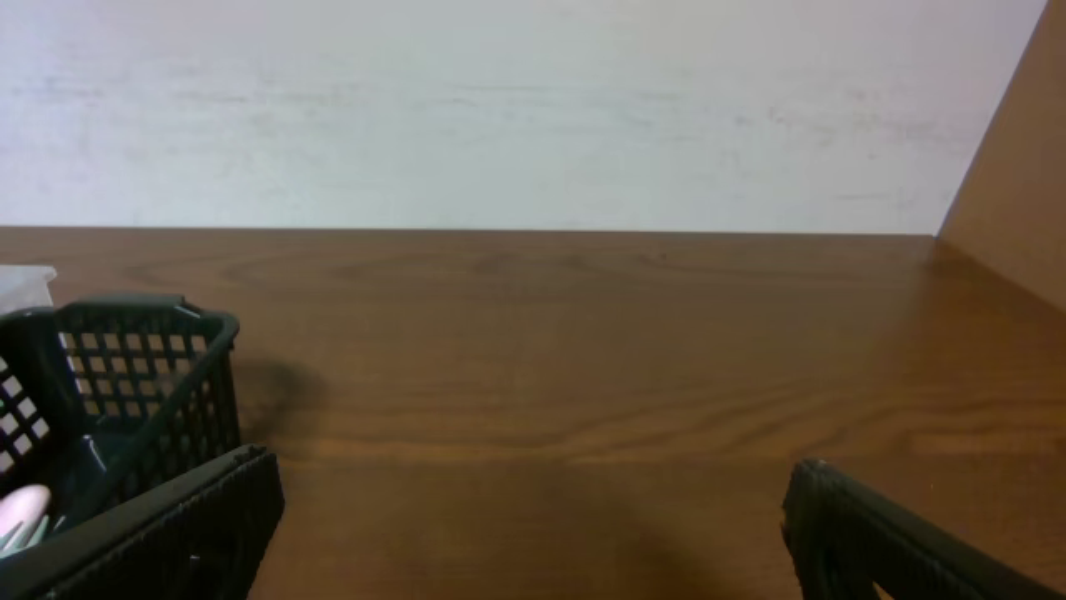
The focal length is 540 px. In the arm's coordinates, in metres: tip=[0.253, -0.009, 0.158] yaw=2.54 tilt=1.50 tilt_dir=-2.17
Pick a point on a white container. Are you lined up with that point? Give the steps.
White container: at (27, 290)
Going straight down, the gripper lands: below the image
Offset right in the image ≈ -0.301 m
Offset up in the image ≈ 0.212 m
Image right, in the arm's axes = (cos(yaw), sin(yaw)) = (cos(2.54), sin(2.54)) = (-0.824, 0.566)
Image up, in the arm's axes = (-sin(yaw), cos(yaw)) = (-0.566, -0.824)
Move = offset right × image right + offset up × image up = -0.301 × (-0.824, 0.566) + 0.212 × (-0.566, -0.824) = (0.128, -0.345) m
Target = tip + move = (0.253, -0.009) + (0.128, -0.345) = (0.381, -0.354) m
Length of the move = √(0.128² + (-0.345)²) = 0.368 m
Lined up (within 0.02 m)? 0.368 ≥ 0.02, so no
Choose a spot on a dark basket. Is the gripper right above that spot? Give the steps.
Dark basket: at (117, 377)
Going straight down, the gripper lands: below the image
Offset right in the image ≈ -0.238 m
Offset up in the image ≈ 0.179 m
Image right, in the arm's axes = (cos(yaw), sin(yaw)) = (cos(2.54), sin(2.54)) = (-0.824, 0.566)
Image up, in the arm's axes = (-sin(yaw), cos(yaw)) = (-0.566, -0.824)
Move = offset right × image right + offset up × image up = -0.238 × (-0.824, 0.566) + 0.179 × (-0.566, -0.824) = (0.095, -0.282) m
Target = tip + move = (0.253, -0.009) + (0.095, -0.282) = (0.348, -0.291) m
Length of the move = √(0.095² + (-0.282)²) = 0.298 m
Lined up (within 0.02 m)? 0.298 ≥ 0.02, so no
